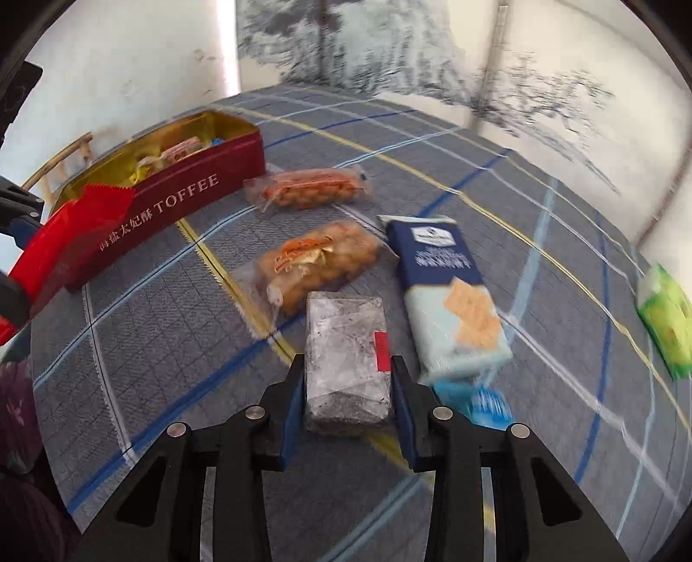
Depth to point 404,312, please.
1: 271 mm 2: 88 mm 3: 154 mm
3

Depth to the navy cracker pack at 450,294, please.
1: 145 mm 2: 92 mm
1

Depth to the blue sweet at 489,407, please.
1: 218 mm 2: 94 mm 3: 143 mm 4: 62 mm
2

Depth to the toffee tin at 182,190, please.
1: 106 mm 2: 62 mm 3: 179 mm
3

